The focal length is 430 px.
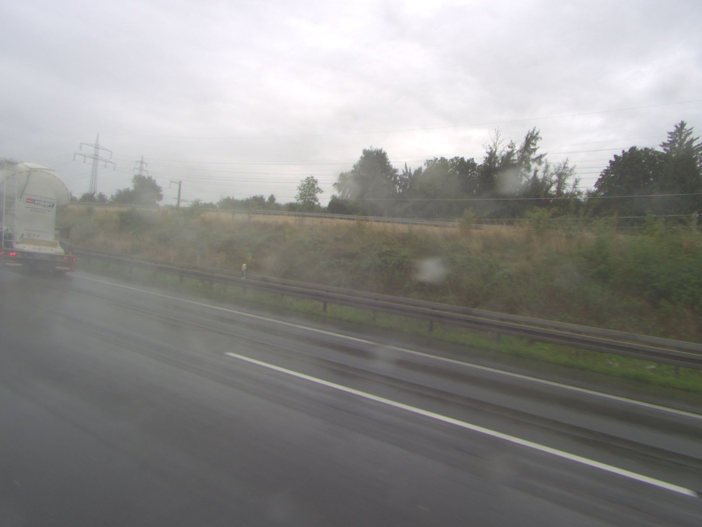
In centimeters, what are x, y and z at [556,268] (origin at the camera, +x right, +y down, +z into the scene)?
(758, 18, 1559)

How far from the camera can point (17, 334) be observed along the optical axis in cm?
1494

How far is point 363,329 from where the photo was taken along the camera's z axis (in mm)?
13497

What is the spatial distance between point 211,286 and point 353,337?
9.61 metres

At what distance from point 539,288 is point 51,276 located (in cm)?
1718

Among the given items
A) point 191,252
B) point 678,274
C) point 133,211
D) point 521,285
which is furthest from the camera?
point 133,211

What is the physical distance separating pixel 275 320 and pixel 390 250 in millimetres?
8947

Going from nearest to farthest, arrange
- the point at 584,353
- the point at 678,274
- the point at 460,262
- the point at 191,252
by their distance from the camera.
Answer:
the point at 584,353
the point at 678,274
the point at 460,262
the point at 191,252

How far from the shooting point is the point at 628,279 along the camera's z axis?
45.8 ft

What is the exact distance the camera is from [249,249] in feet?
79.0

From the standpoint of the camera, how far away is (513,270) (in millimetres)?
16092

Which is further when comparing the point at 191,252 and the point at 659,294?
the point at 191,252

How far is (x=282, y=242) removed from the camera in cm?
2434

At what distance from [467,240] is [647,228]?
23.6ft

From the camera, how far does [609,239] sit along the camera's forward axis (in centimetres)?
1476

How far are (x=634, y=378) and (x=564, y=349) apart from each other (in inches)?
67.0

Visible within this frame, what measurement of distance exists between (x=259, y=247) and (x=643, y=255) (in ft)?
59.8

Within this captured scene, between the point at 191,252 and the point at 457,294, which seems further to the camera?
the point at 191,252

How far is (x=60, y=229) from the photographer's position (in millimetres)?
15851

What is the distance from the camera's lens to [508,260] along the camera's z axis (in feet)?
58.0

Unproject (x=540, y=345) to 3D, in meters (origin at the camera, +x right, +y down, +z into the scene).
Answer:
(5.65, 2.34, 12.58)

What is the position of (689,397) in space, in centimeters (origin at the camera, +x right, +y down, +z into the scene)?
(713, 271, 872)
